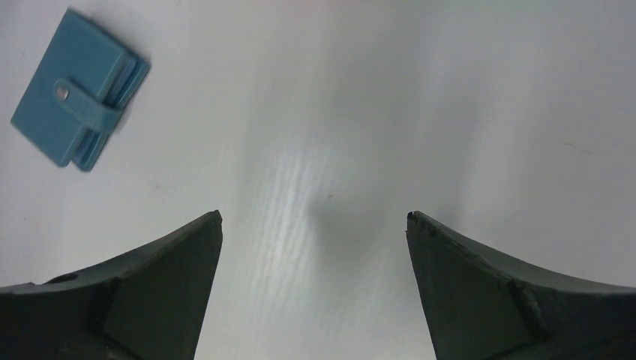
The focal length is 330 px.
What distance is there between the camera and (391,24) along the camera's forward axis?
20.3cm

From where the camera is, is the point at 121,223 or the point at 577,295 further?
the point at 121,223

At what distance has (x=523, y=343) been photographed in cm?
6.6

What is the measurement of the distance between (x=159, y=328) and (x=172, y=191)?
0.549 ft

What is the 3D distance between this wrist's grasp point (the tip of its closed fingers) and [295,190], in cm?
7.0

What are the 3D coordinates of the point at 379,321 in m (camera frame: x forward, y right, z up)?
(0.203, 0.040, -0.088)

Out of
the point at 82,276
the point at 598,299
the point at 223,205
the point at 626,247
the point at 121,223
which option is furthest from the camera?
the point at 121,223

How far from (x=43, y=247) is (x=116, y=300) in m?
0.277

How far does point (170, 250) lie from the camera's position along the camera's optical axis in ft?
0.319

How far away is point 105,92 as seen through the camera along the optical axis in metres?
0.238

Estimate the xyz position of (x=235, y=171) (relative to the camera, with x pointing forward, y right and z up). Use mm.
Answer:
(229, -57, 7)

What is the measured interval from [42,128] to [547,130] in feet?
1.156

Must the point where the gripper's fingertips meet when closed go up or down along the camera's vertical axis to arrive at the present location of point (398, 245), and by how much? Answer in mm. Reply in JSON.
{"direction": "down", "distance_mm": 23}

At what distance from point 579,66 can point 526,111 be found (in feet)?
0.116

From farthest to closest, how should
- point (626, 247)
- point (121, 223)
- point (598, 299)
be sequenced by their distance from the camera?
point (121, 223)
point (626, 247)
point (598, 299)

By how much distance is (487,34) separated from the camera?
0.190 meters

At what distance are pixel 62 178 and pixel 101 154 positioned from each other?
0.148 feet

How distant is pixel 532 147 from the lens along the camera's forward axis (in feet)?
0.600

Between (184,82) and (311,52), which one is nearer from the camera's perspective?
(311,52)

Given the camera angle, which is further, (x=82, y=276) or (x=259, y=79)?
(x=259, y=79)

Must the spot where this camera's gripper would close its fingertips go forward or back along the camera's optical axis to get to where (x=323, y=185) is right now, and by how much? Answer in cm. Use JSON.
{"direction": "forward", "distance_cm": 6.3}

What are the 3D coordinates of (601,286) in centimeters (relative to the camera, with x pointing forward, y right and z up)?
(6.9, 6.1, -2.3)

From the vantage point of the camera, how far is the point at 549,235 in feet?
0.592

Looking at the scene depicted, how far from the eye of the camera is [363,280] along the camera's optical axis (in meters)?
0.206

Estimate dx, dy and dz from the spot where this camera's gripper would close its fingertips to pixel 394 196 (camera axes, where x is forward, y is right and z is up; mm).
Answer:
(52, 50, 7)

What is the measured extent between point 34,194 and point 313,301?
0.845 ft

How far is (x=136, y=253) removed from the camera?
0.095 metres
